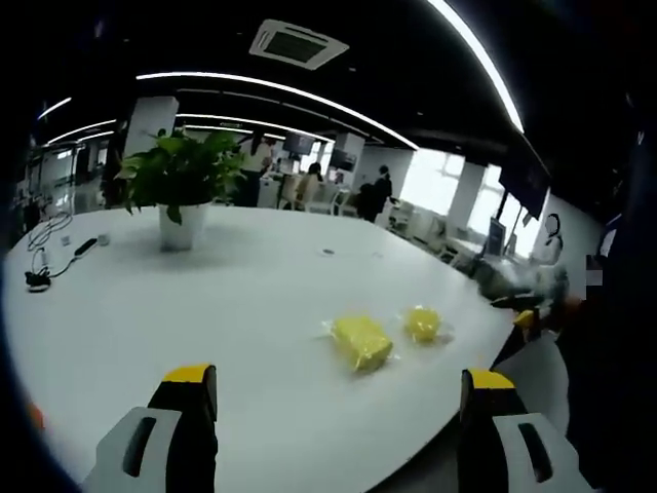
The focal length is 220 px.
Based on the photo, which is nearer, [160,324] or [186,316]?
[160,324]

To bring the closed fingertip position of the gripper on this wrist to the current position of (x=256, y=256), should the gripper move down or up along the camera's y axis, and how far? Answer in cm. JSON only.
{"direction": "up", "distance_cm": 7.3}

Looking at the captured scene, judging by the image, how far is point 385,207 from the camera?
3.988m

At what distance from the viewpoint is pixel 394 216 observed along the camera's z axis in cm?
426.1

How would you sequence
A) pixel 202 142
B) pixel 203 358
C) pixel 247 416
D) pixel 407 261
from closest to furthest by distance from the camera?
pixel 247 416, pixel 203 358, pixel 202 142, pixel 407 261

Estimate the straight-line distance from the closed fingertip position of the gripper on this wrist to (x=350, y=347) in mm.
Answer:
204

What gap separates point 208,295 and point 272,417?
0.262 m

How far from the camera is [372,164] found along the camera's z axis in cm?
570.3

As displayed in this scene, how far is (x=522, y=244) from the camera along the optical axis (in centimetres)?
279.6

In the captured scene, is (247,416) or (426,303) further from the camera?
(426,303)

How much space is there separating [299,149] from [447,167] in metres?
3.304

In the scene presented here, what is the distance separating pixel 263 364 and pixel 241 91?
536.8 cm

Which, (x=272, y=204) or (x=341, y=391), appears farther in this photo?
(x=272, y=204)

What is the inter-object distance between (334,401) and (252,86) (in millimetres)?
5287

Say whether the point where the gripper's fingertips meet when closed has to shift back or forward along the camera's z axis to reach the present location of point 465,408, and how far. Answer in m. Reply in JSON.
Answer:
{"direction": "back", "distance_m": 0.053}

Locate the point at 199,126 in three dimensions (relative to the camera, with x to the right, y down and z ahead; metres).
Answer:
(-3.793, -3.750, 4.108)

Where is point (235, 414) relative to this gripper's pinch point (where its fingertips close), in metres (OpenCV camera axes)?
(-0.118, 0.123, 0.063)

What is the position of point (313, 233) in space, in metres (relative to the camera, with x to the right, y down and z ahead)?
(-0.103, -0.125, 0.874)

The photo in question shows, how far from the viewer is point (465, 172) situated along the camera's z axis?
150.95 inches

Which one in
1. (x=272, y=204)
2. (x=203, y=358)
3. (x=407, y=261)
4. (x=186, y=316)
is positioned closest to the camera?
(x=203, y=358)

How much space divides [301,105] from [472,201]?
442.8 cm

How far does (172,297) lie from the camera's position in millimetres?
314

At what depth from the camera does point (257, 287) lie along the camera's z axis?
1.431 ft

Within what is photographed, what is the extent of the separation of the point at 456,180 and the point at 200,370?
16.775 feet

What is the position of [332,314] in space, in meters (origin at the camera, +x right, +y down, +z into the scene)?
(-0.014, 0.100, 0.426)

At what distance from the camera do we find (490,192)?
343.3 cm

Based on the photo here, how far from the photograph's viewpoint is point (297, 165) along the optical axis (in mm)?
3250
